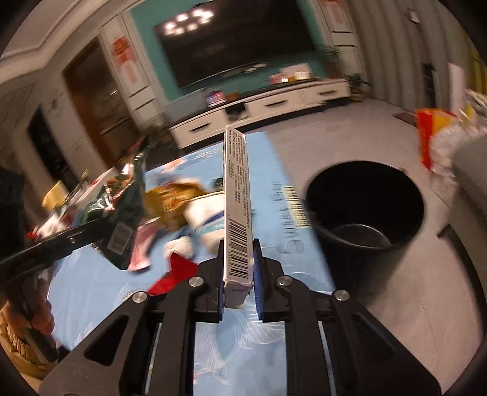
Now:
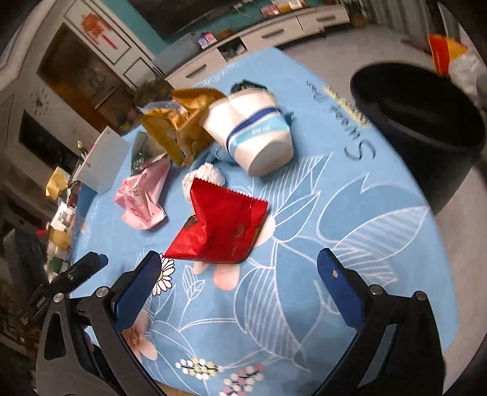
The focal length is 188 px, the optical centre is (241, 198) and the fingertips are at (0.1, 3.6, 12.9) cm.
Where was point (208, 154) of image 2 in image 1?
[186, 230]
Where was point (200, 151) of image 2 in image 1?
[181, 225]
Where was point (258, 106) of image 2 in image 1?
[223, 206]
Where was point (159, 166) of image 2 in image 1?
[151, 226]
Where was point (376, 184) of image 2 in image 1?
[293, 273]
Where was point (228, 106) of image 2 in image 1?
[205, 201]
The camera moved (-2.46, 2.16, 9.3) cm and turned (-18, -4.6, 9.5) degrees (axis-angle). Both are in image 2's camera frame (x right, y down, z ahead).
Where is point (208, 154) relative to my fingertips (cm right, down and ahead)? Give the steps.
In image 1: (186, 230)
Lens distortion: too large to triangulate
Estimated depth ≈ 23.5 cm
Right of the camera ≈ -4.3 cm
Down from the camera ≈ -5.6 cm
Offset = (right, down, depth) - fingertips = (-4.3, -5.6, 23.5) - (0.1, 3.6, 12.9) = (-4.4, -9.2, 10.6) cm
Between the fingers? no
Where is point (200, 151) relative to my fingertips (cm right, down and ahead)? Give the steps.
In image 1: (181, 225)
Lens distortion: too large to triangulate
Estimated depth ≈ 23.9 cm
Right of the camera ≈ -5.4 cm
Down from the camera ≈ -6.1 cm
Offset = (right, down, depth) - fingertips = (-5.4, -6.1, 23.9) - (0.1, 3.6, 12.9) = (-5.5, -9.7, 11.0) cm
Between the fingers? no
